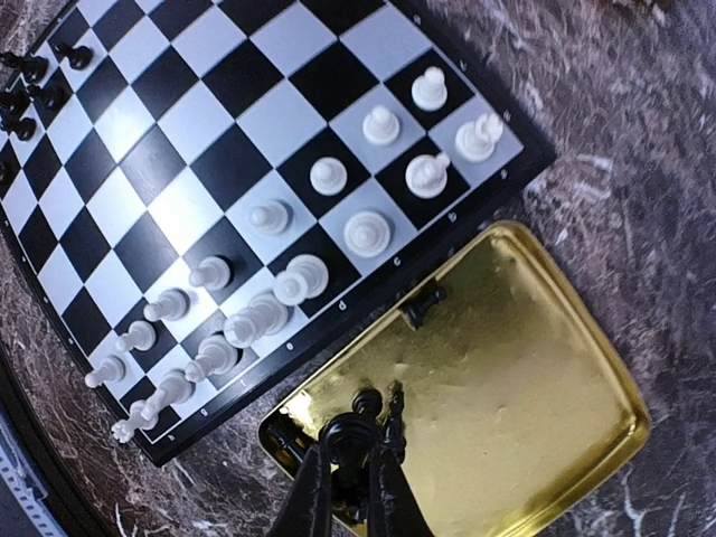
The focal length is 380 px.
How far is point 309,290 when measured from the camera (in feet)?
0.530

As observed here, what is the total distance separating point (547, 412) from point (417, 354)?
0.085m

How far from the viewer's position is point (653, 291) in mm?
175

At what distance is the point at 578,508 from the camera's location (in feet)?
0.629

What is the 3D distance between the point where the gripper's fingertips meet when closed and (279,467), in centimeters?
13.3

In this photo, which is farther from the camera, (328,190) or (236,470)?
(236,470)

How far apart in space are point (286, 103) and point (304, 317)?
0.325 ft

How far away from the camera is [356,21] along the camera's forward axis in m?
0.158

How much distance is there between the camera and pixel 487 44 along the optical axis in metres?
0.169

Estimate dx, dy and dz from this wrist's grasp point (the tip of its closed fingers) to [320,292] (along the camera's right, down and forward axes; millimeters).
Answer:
(-13, -42, 79)

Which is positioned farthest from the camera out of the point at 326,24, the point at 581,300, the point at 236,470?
the point at 236,470

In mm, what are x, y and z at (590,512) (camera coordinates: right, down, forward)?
(168, 168, 192)

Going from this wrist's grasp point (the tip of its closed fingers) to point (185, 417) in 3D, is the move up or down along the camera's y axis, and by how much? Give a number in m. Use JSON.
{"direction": "down", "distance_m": 0.029}

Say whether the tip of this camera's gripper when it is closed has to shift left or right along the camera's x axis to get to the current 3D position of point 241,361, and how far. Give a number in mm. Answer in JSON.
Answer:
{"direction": "left", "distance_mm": 52}

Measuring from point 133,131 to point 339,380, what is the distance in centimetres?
17.0

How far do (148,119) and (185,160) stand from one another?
0.034 m

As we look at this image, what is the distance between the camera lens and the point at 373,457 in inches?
3.22

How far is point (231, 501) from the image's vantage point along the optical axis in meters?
0.209

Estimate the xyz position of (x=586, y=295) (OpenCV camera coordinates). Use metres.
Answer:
(0.128, 0.014, 0.179)

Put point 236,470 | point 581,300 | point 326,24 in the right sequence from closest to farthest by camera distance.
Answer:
point 326,24, point 581,300, point 236,470

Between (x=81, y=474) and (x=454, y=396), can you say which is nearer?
(x=454, y=396)

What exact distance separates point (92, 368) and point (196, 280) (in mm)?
110

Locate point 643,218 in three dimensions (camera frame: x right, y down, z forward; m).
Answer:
(0.167, -0.029, 0.171)

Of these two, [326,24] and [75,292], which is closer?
[326,24]

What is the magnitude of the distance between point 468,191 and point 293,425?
0.149m

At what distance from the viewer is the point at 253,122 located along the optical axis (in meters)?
0.167

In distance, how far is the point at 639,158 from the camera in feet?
0.550
